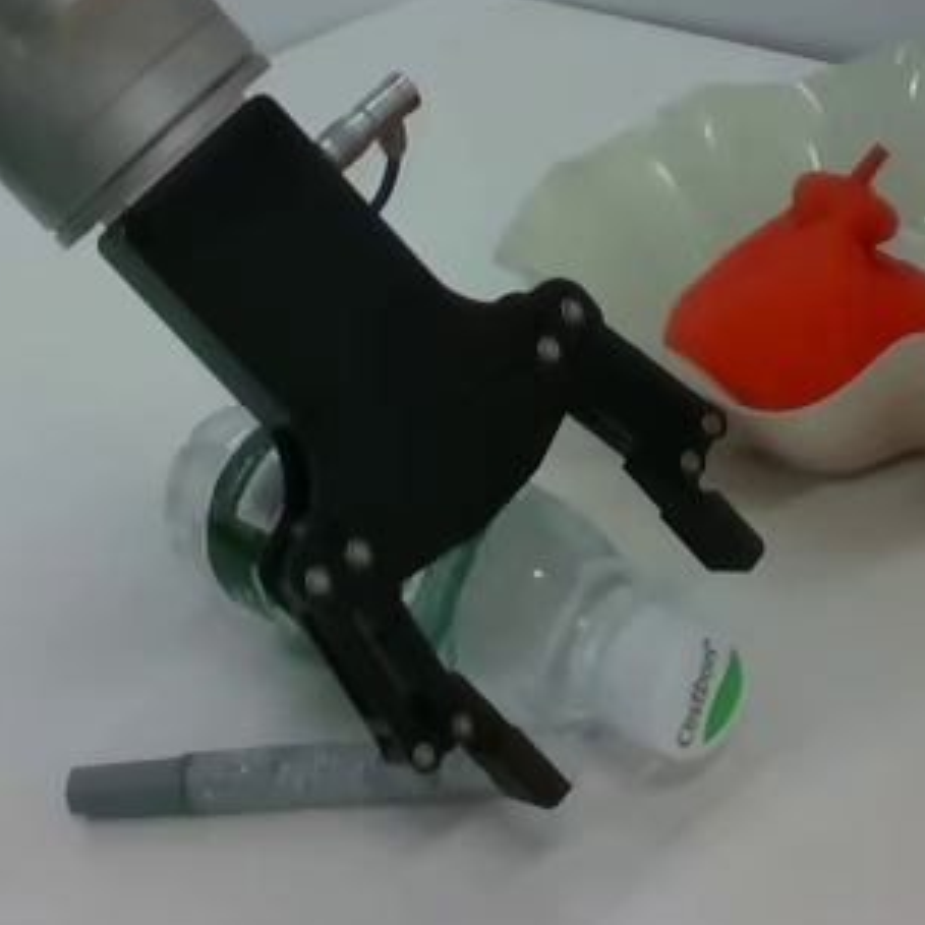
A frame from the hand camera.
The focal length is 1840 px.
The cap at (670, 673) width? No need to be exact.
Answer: Around 3 cm
